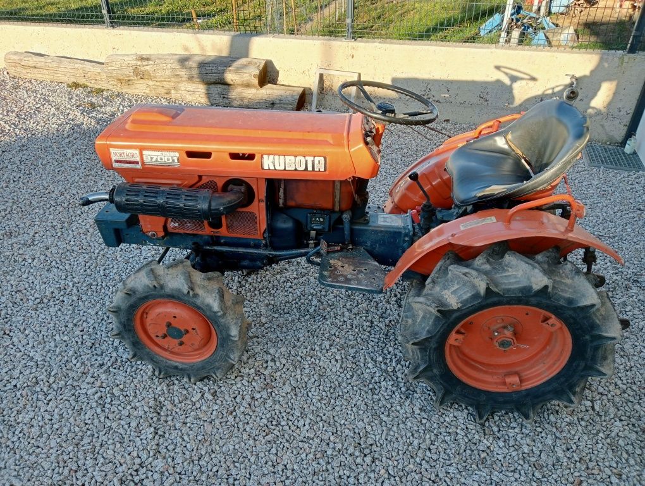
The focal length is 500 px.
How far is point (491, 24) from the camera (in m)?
6.00
